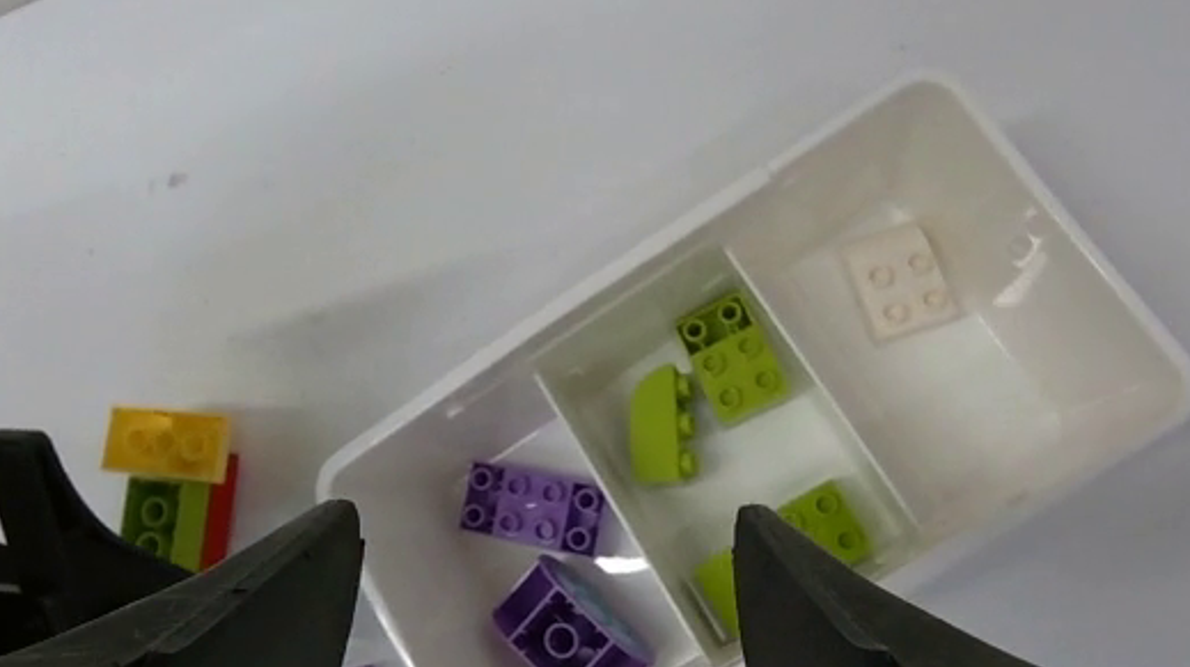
If the purple curved brick at (535, 507) is handed over to where the yellow lego at (152, 441) sits, which way does it travel in the image, left or right? Answer: left
If motion from the yellow lego at (152, 441)'s position to the purple curved brick at (535, 507)'s position continued one more equal step, would it end up to the left or right of the purple curved brick at (535, 507)? Answer: right
